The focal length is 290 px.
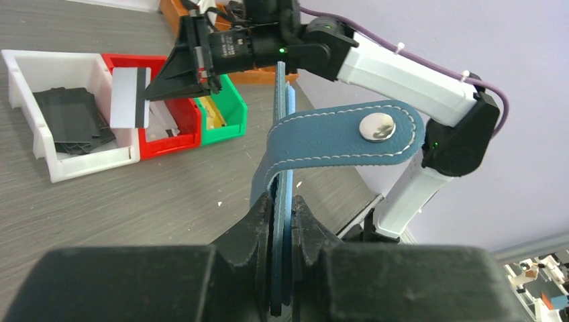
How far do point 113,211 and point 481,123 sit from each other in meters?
0.533

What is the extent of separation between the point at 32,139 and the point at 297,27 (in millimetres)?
409

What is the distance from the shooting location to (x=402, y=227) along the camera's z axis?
1.830 feet

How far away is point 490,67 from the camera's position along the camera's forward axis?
2.240ft

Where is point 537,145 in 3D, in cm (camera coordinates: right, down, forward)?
(58.8, -3.9, 66.6)

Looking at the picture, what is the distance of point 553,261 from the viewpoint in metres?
1.066

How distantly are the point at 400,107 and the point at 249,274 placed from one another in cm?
6.7

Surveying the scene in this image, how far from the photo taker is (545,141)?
0.656m

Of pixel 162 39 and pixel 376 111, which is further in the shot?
pixel 162 39

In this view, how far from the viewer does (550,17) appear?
0.604 metres

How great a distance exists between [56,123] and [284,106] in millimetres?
453

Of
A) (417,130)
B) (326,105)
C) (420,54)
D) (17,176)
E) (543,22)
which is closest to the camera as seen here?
(417,130)

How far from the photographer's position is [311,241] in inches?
3.28

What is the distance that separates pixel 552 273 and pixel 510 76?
0.895 m

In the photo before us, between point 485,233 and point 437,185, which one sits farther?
point 485,233

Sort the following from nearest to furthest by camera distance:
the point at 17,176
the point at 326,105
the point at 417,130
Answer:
the point at 417,130
the point at 17,176
the point at 326,105

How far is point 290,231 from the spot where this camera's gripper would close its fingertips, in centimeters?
4.4

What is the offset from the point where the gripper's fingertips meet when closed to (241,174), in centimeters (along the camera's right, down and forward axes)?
(-9.1, 0.6, 47.9)

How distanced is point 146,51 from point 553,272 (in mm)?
1536

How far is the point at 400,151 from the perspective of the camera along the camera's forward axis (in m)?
0.086

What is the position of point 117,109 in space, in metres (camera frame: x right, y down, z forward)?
(-0.225, -0.072, 0.389)

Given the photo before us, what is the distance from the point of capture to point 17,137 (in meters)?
0.407

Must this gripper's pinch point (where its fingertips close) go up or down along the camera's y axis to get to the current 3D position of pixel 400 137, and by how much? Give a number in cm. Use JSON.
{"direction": "up", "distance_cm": 2.5}

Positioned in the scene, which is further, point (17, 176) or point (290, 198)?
point (17, 176)

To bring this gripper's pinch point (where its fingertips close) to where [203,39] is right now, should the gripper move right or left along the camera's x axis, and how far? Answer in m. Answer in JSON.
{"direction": "left", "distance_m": 0.101}

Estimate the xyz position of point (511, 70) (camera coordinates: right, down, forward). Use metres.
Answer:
(0.524, -0.212, 0.660)

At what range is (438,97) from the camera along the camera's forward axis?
379 millimetres
